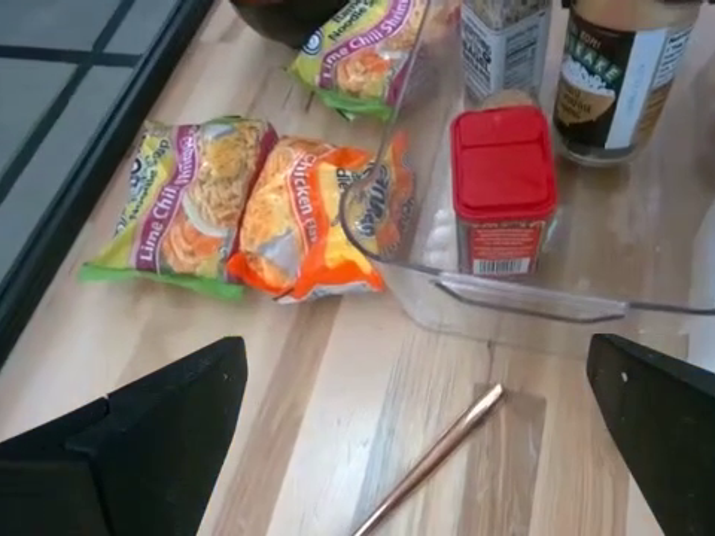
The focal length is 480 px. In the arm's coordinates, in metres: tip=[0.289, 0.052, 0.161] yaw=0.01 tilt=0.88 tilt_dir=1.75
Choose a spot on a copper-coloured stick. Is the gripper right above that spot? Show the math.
Copper-coloured stick: pixel (432, 462)
Going straight down, the gripper lands at: (466, 465)
Gap right in the image ≈ -0.018 m
Gap up in the image ≈ 0.001 m
Image right, in the arm's axes = (cos(yaw), sin(yaw)) = (cos(0.01), sin(0.01)) = (1.000, 0.010)
Image up, in the arm's axes = (-sin(yaw), cos(yaw)) = (-0.010, 1.000)
Move = gap right × image right + gap up × image up = -0.018 × (1.000, 0.010) + 0.001 × (-0.010, 1.000) = (-0.018, 0.001) m
Target = tip + move = (0.289, 0.052) + (-0.018, 0.001) = (0.271, 0.053) m
Distance to move = √((-0.018)² + 0.001²) = 0.018 m
Lined up (within 0.02 m)? 0.018 < 0.02, so yes
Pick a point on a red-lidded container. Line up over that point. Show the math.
Red-lidded container: pixel (501, 188)
Going straight down, the gripper lands at: (466, 465)
Gap right in the image ≈ 0.031 m
Gap up in the image ≈ 0.108 m
Image right, in the arm's axes = (cos(yaw), sin(yaw)) = (cos(0.01), sin(0.01)) = (1.000, 0.010)
Image up, in the arm's axes = (-sin(yaw), cos(yaw)) = (-0.010, 1.000)
Move = gap right × image right + gap up × image up = 0.031 × (1.000, 0.010) + 0.108 × (-0.010, 1.000) = (0.030, 0.108) m
Target = tip + move = (0.289, 0.052) + (0.030, 0.108) = (0.319, 0.160) m
Distance to move = √(0.030² + 0.108²) = 0.112 m
Already lined up (within 0.02 m)? 0.112 ≥ 0.02, so no
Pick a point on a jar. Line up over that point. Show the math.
Jar: pixel (630, 75)
Going straight down, the gripper lands at: (466, 465)
Gap right in the image ≈ 0.103 m
Gap up in the image ≈ 0.166 m
Image right, in the arm's axes = (cos(yaw), sin(yaw)) = (cos(0.01), sin(0.01)) = (1.000, 0.010)
Image up, in the arm's axes = (-sin(yaw), cos(yaw)) = (-0.010, 1.000)
Move = gap right × image right + gap up × image up = 0.103 × (1.000, 0.010) + 0.166 × (-0.010, 1.000) = (0.101, 0.167) m
Target = tip + move = (0.289, 0.052) + (0.101, 0.167) = (0.390, 0.219) m
Distance to move = √(0.101² + 0.167²) = 0.195 m
Already lined up (within 0.02 m)? 0.195 ≥ 0.02, so no
